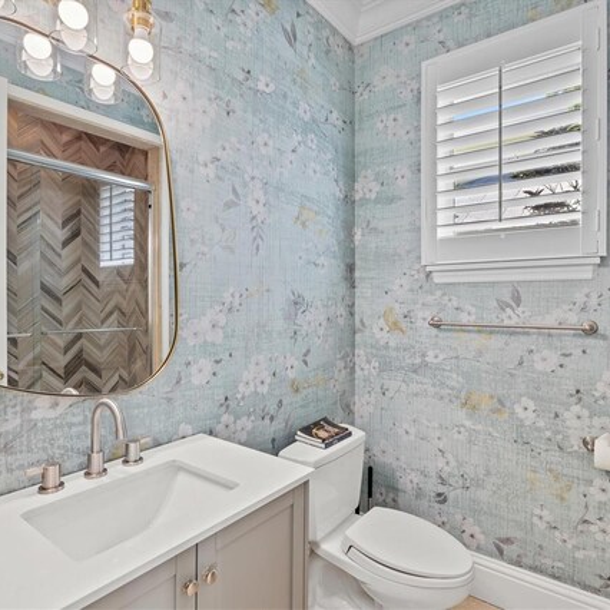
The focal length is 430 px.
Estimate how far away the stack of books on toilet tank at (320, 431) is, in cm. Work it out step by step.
Edges: (294, 437), (352, 432)
Actual span ≈ 23.3 cm
Span in the image = √((352 − 294)² + (437 − 432)²) = 58 px
Distance from the camera = focal length × actual span / span in the image = 430 × 23.3 / 58 = 172.7 cm
